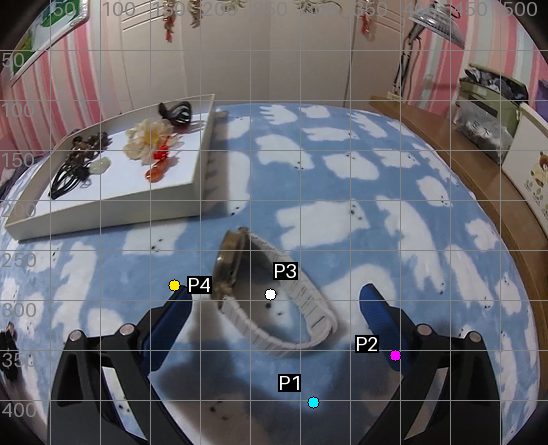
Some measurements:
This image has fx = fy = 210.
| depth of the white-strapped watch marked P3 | 5 inches |
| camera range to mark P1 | 3 inches |
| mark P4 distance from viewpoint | 5 inches |
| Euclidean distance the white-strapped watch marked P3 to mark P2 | 3 inches |
